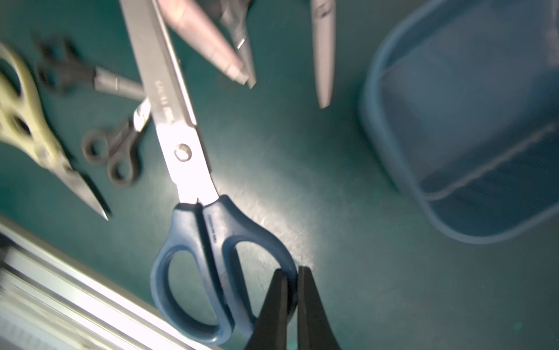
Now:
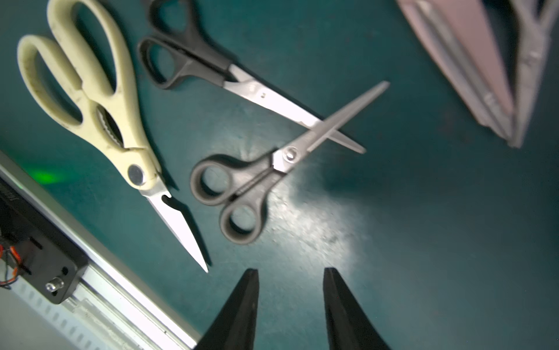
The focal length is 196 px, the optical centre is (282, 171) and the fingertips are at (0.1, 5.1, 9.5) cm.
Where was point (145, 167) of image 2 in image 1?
[49, 148]
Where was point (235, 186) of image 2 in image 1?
[111, 145]
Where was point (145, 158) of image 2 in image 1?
[49, 142]
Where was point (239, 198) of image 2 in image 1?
[115, 153]
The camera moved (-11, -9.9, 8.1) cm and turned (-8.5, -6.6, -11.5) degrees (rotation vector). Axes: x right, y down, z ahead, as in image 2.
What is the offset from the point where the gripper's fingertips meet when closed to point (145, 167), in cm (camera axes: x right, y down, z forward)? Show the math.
In image 1: (49, 148)
Lens distortion: small
Corrected for the turn = (49, 148) rotated by (8.5, 6.6, 11.5) degrees = (100, 81)
Shift in y = 81 - 167 = -86 px
Pixels from centre = 81 - 171 = -90 px
Depth = (focal length · move down - pixels from centre · move ahead) / shift = (196 · (-9.9) - (-90) · 8.1) / (-86) = (-1940.4 - (-729)) / (-86) = -1211.4 / (-86) = 14.1 cm
Right of the camera = (x - centre x) · depth / focal length = (145 - 282) · 14.1 / 196 = -9.9 cm
Down from the camera = (y - centre y) · depth / focal length = (167 - 171) · 14.1 / 196 = -0.3 cm
Offset = (right, down, depth) - fingertips = (-9.9, -0.3, 14.1) - (0.1, 5.1, 9.5) = (-10.0, -5.4, 4.6) cm
If I closed now, would that point be between the fingertips? no
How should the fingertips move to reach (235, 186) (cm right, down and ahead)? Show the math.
In image 1: (111, 145)
Lens distortion: small
Corrected for the turn = (111, 145) rotated by (8.5, 6.6, 11.5) degrees = (152, 88)
Shift in y = 88 - 186 = -98 px
Pixels from centre = 88 - 171 = -83 px
Depth = (focal length · move down - pixels from centre · move ahead) / shift = (196 · (-9.9) - (-83) · 8.1) / (-98) = (-1940.4 - (-672.3)) / (-98) = -1268.1 / (-98) = 12.9 cm
Right of the camera = (x - centre x) · depth / focal length = (235 - 282) · 12.9 / 196 = -3.1 cm
Down from the camera = (y - centre y) · depth / focal length = (186 - 171) · 12.9 / 196 = 1.0 cm
Offset = (right, down, depth) - fingertips = (-3.1, 1.0, 12.9) - (0.1, 5.1, 9.5) = (-3.2, -4.1, 3.4) cm
If I closed now, would that point be between the fingertips? no
